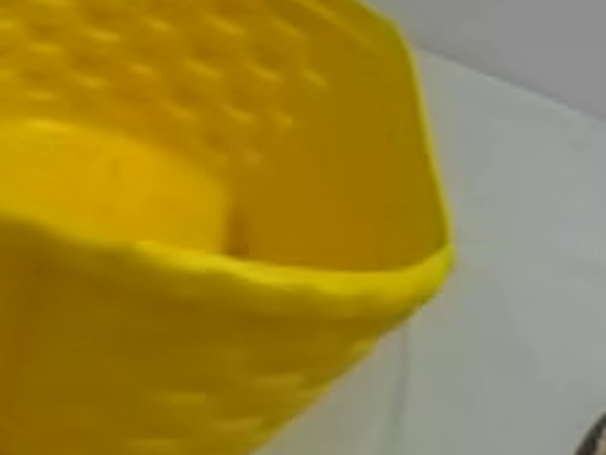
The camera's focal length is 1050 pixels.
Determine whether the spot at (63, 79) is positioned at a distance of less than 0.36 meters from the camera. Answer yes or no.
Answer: no
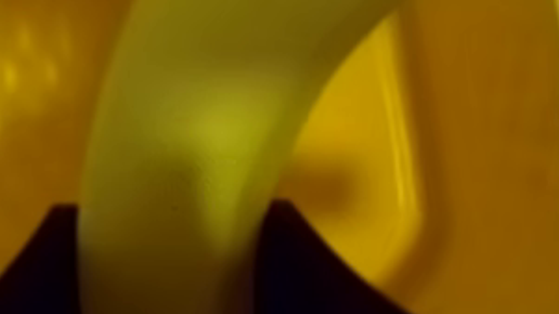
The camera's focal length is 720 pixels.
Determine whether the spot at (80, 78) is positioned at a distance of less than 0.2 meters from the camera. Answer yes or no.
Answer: no
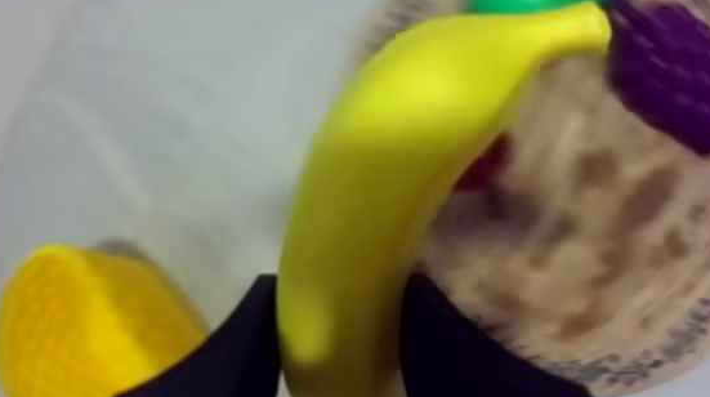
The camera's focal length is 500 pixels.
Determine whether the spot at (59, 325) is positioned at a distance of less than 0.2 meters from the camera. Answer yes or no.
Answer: no
